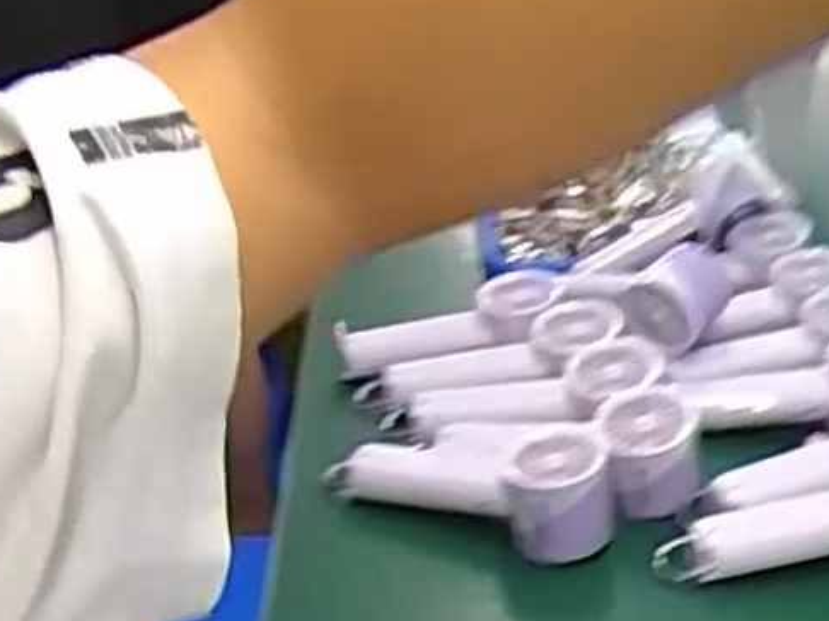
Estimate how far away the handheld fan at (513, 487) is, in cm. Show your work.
Opposite edges: (334, 491), (609, 465)
Actual size ≈ 18.2 cm
Size in pixels = √((609 − 334)² + (491 − 465)²) = 276 px
Focal length ≈ 1180 px
Depth = focal length × actual size ÷ size in pixels = 1180 × 18.2 ÷ 276 = 77.8 cm
